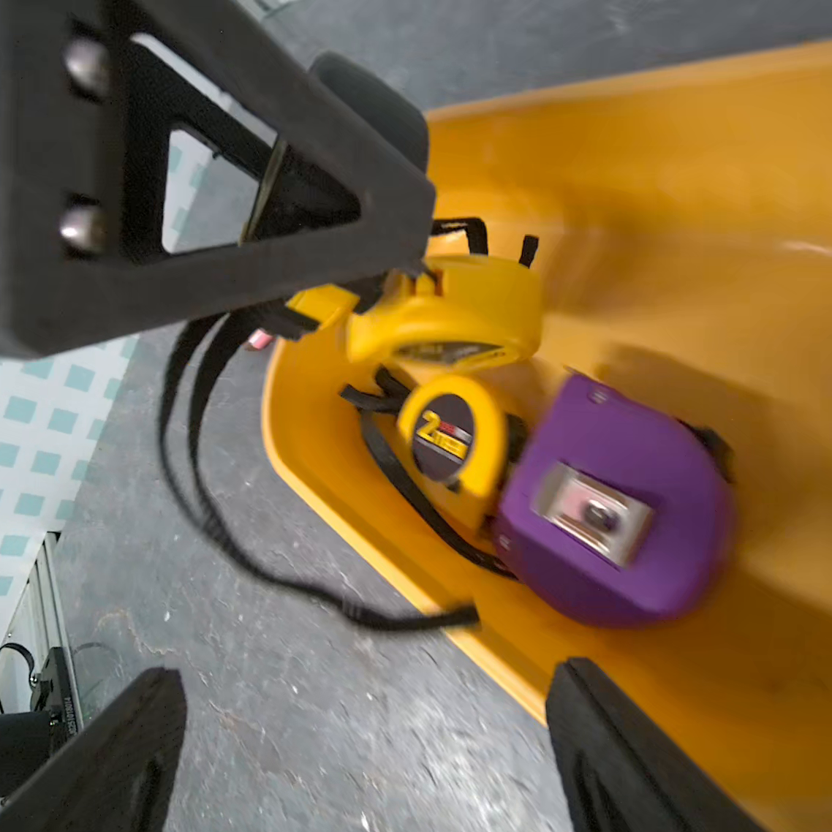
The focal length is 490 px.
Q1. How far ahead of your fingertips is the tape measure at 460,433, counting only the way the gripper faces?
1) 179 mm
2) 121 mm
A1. 2

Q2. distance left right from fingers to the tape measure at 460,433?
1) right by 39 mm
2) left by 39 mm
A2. 1

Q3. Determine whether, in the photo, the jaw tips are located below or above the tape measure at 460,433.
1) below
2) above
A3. 1

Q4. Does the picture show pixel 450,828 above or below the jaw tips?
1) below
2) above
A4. 1

